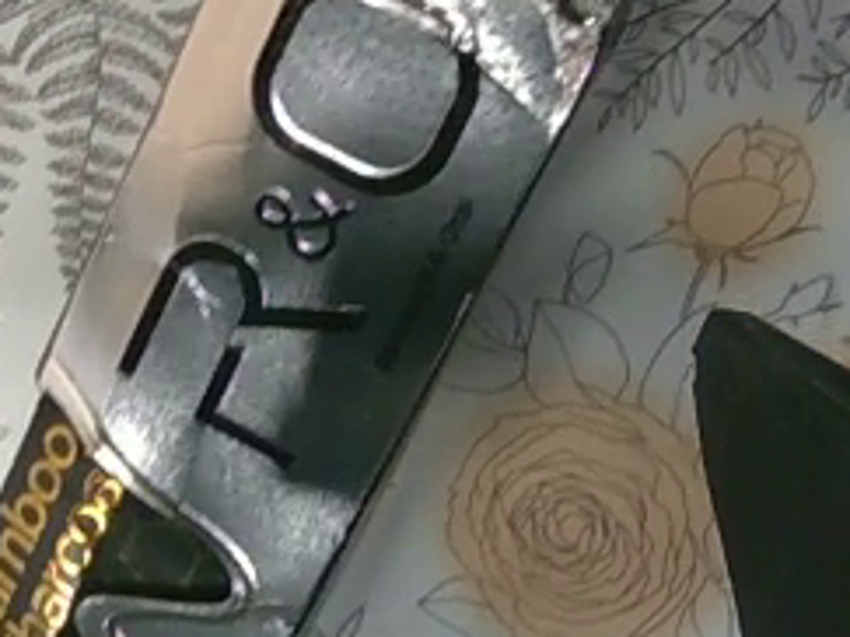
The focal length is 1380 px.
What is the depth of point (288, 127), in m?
0.165
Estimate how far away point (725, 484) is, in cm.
14.0
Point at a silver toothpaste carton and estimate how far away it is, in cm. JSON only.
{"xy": [400, 33], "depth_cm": 16.0}
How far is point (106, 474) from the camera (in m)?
0.181
